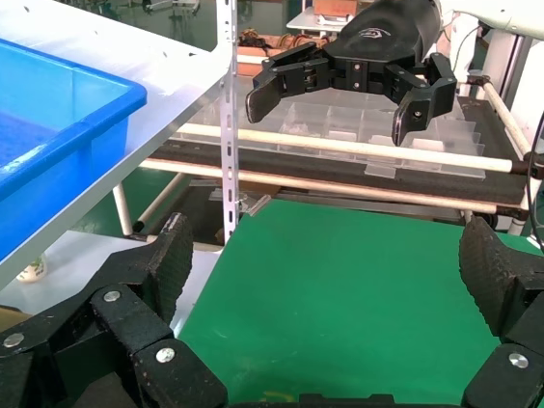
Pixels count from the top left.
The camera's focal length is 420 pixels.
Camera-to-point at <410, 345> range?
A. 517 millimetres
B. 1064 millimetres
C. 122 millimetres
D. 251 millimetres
A. 517 millimetres
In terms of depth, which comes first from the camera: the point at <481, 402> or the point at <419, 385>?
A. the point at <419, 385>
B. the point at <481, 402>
B. the point at <481, 402>
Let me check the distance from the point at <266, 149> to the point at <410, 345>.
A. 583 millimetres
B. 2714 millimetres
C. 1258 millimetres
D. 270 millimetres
A. 583 millimetres
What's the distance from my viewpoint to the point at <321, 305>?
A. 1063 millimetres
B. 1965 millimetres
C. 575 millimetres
C. 575 millimetres
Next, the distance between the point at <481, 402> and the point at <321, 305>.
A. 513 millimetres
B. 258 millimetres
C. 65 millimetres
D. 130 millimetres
A. 513 millimetres
